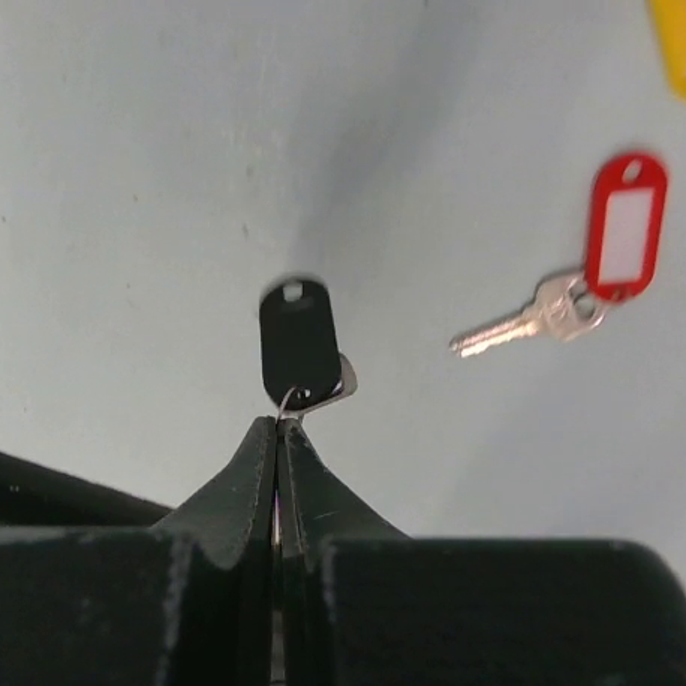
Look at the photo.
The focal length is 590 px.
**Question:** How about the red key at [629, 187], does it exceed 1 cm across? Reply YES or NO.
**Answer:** YES

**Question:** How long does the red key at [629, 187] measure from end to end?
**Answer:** It measures roughly 4.8 cm.

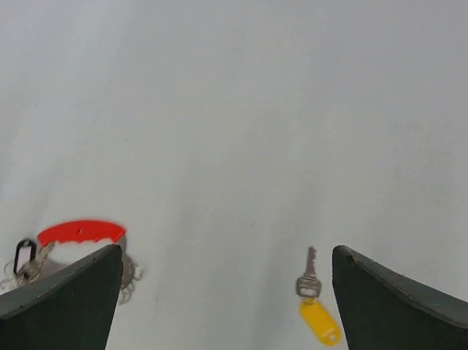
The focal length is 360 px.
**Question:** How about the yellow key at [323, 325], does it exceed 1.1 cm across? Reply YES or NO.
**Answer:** YES

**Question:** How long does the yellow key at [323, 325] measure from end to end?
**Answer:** It measures roughly 5.1 cm.

